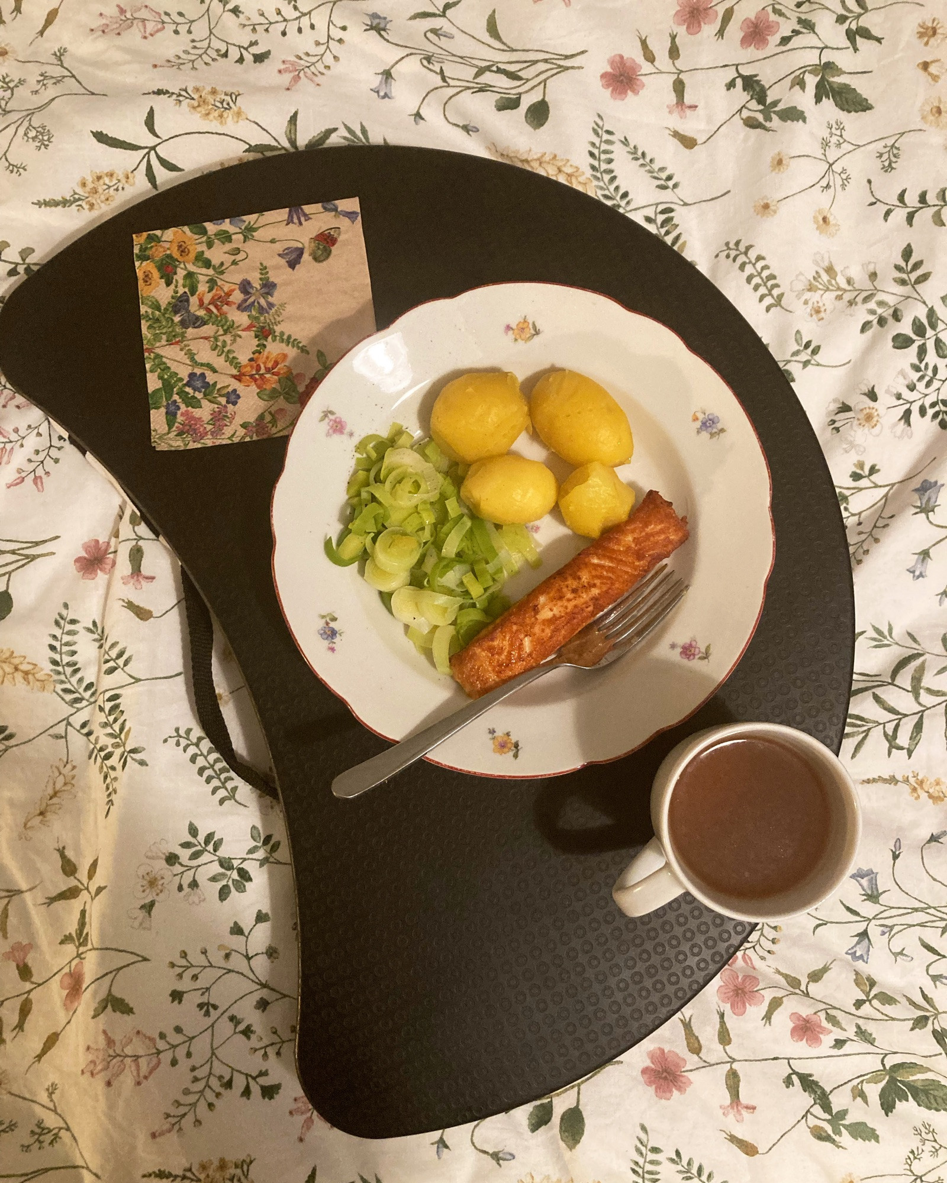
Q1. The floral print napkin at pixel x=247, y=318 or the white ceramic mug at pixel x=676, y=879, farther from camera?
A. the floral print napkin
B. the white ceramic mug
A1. A. the floral print napkin

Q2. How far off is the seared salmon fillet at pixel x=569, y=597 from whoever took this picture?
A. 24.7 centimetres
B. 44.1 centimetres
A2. B. 44.1 centimetres

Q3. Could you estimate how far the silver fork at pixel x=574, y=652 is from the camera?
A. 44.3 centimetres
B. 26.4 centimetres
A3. A. 44.3 centimetres

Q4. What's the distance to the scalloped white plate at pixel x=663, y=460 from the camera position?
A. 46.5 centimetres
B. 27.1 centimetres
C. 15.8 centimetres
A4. A. 46.5 centimetres

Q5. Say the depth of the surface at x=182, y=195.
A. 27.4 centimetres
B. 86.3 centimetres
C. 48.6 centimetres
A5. C. 48.6 centimetres

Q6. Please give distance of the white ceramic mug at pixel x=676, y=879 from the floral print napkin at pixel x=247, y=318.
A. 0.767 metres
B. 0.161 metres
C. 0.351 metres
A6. C. 0.351 metres

